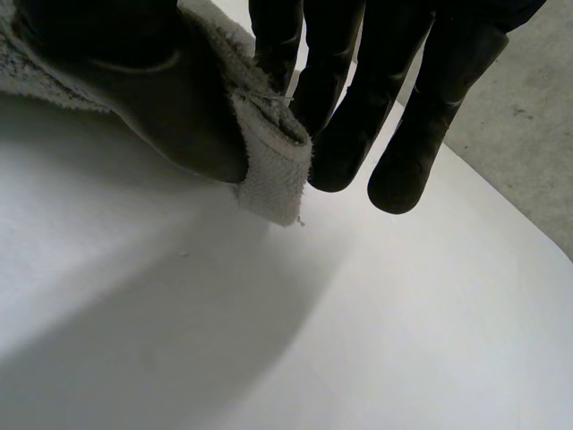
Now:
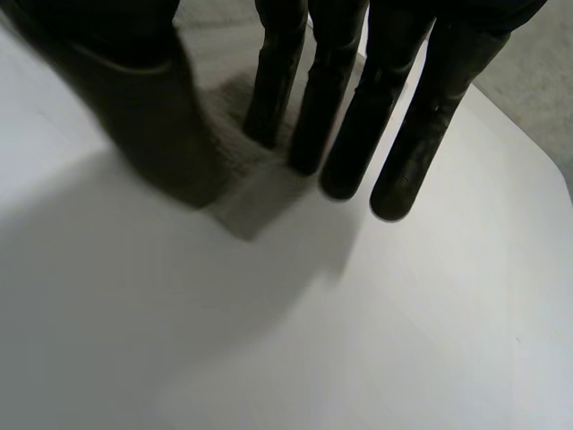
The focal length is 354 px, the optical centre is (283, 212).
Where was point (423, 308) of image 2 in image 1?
out of view
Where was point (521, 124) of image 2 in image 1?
[532, 218]
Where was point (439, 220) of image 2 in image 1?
[445, 354]
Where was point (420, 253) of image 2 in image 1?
[425, 397]
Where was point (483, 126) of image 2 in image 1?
[493, 228]
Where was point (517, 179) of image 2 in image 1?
[528, 286]
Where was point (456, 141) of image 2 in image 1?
[464, 253]
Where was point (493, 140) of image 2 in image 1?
[503, 243]
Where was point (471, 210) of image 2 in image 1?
[478, 335]
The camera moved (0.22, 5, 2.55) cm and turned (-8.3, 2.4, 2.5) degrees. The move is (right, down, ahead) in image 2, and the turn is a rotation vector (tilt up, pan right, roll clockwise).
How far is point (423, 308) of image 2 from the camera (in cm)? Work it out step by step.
Match in image 1: out of view, so can't triangulate
Estimated depth ≈ 16.8 cm
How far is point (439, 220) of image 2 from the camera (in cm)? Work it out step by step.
Match in image 1: (445, 354)
Lens distortion: small
Corrected for the turn = (445, 354) rotated by (8.3, -2.4, -2.5) degrees = (425, 289)
Parallax in y = 289 - 220 = 69 px
Pixels from centre = 289 - 212 = 77 px
Depth = (focal length × move down - pixels from centre × move ahead) / parallax = (354 × 5 - 77 × 2.55) / 69 = (1770 - 196.35) / 69 = 1573.65 / 69 = 22.8 cm
